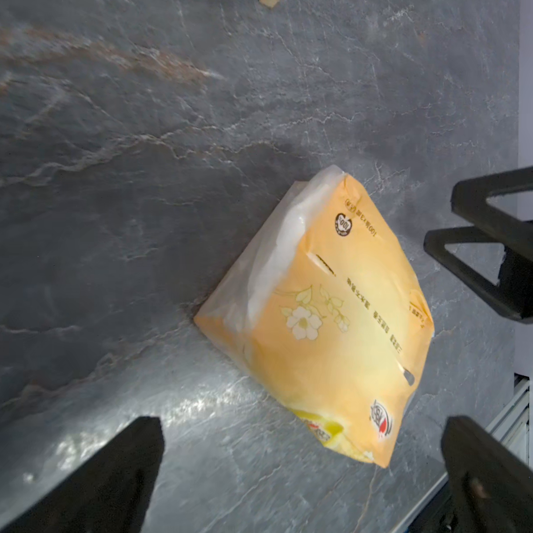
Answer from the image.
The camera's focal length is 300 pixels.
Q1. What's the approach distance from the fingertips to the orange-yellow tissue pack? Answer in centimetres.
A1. 4.4

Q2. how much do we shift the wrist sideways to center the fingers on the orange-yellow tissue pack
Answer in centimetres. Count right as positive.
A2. 0.8

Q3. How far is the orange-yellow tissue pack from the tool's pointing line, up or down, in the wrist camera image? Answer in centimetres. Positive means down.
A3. -1.2

